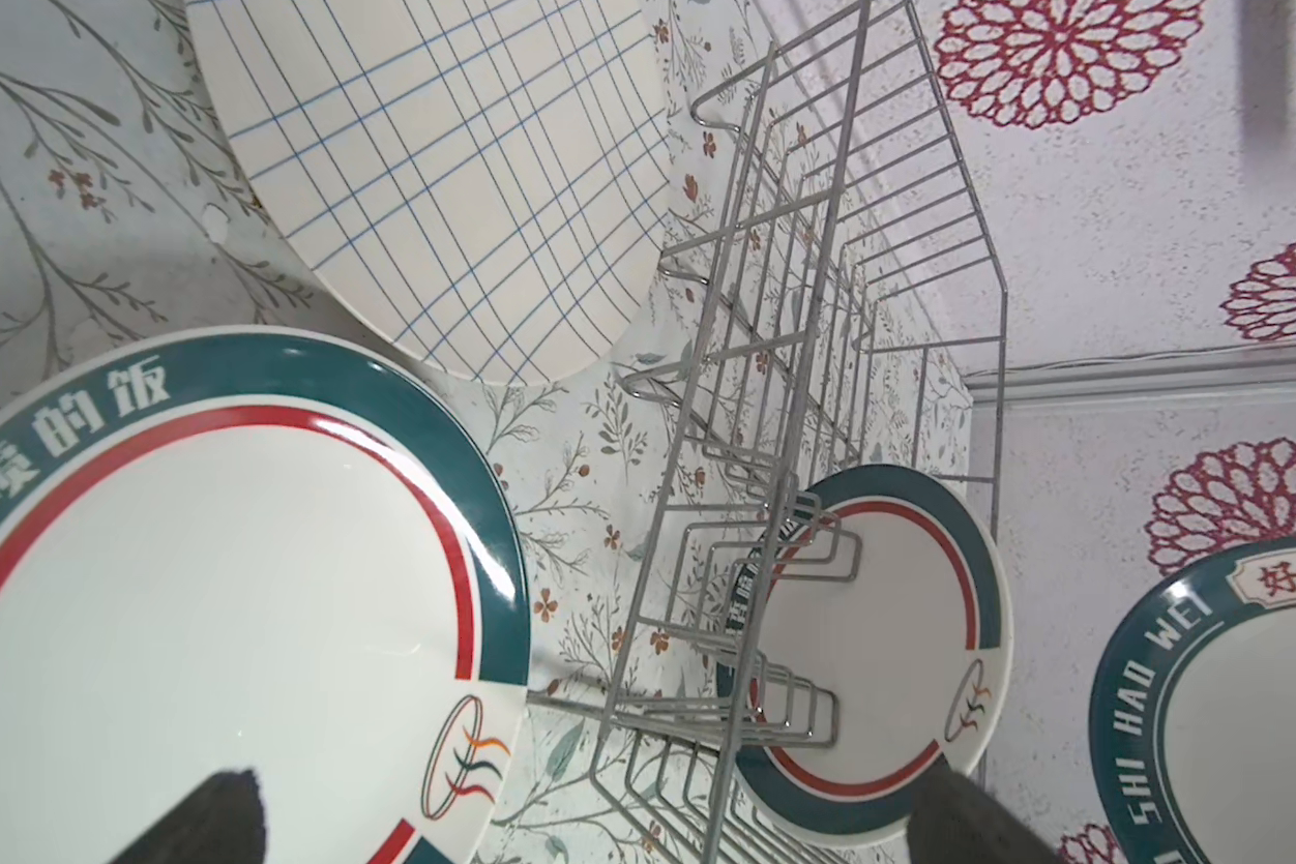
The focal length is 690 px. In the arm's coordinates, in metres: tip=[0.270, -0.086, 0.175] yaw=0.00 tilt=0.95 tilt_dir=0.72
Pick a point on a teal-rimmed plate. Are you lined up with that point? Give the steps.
Teal-rimmed plate: pixel (897, 636)
Going straight down, the gripper lands at: (179, 644)
Gap right in the picture ≈ 0.287 m
Gap up in the picture ≈ -0.028 m
Picture right, in the arm's axes = (cos(yaw), sin(yaw)) = (cos(0.00), sin(0.00)) = (1.000, 0.000)
Picture up, in the arm's axes = (-sin(yaw), cos(yaw)) = (0.000, 1.000)
Move = gap right · picture right + gap up · picture up = 0.287 · (1.000, 0.000) + (-0.028) · (0.000, 1.000) = (0.287, -0.028) m
Target = tip + move = (0.270, -0.086) + (0.287, -0.028) = (0.557, -0.114) m
Distance to move = √(0.287² + (-0.028)²) = 0.288 m
Lined up (within 0.02 m)? 0.288 ≥ 0.02, so no
